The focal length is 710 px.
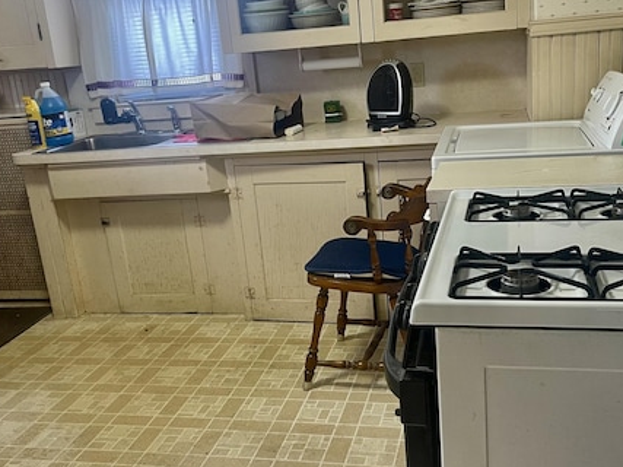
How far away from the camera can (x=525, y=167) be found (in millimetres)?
1869

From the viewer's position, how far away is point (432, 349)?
116 cm

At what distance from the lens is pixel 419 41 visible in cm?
310

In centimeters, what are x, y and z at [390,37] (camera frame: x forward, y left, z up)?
(282, -31, 78)

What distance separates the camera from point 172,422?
2.42 metres

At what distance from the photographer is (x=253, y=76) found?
3.30 meters

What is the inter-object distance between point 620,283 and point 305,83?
7.88ft

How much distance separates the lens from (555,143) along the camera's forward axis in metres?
2.07

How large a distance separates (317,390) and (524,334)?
158cm

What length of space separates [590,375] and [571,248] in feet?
0.83

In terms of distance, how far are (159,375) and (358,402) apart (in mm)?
818

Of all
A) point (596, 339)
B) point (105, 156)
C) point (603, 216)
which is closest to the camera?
point (596, 339)

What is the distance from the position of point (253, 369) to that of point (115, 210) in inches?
41.6

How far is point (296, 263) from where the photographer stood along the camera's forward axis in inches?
119

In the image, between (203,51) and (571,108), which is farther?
(203,51)

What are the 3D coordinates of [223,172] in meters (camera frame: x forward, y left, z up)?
(3.00, 0.37, 0.25)

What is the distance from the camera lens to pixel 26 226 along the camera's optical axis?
355 cm

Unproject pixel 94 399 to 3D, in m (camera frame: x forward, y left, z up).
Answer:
(2.64, 0.80, -0.61)

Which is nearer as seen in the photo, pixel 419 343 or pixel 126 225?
pixel 419 343

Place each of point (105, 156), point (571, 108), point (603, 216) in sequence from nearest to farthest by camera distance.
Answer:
1. point (603, 216)
2. point (571, 108)
3. point (105, 156)

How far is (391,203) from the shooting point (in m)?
2.85

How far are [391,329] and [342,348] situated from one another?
1.60 m
